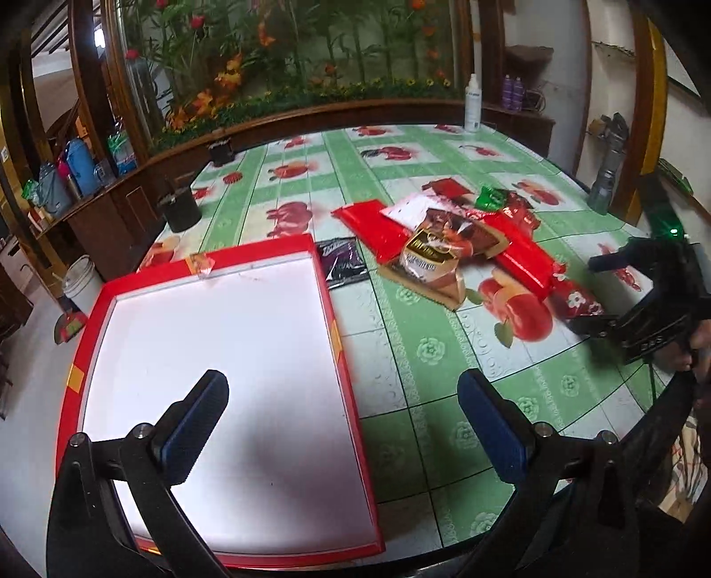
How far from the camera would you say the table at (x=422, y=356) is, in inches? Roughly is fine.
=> I'd say 7 in.
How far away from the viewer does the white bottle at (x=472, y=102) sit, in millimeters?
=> It's 538 mm away.
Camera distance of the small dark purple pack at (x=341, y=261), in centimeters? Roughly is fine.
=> It's about 26 cm away.
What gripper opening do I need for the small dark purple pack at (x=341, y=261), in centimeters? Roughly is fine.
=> About 4 cm, judging by the image.
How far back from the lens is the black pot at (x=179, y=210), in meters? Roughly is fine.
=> Estimated at 0.35 m.
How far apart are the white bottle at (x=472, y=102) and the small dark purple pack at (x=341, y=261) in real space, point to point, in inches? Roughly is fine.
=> That's roughly 26 in.
